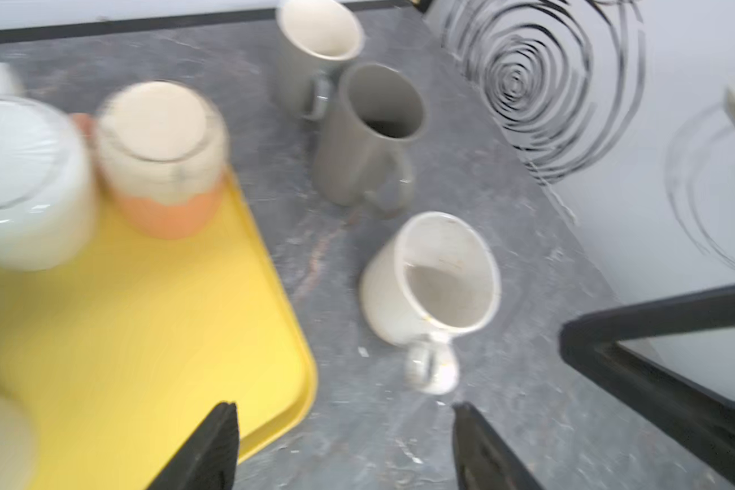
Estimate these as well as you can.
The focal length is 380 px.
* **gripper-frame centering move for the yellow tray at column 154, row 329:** left: 14 centimeters; down: 12 centimeters
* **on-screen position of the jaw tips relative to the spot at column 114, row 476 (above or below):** above
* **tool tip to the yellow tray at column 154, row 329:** 25 centimeters
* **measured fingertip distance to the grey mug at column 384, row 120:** 30 centimeters
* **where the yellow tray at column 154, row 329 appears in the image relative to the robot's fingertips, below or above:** above
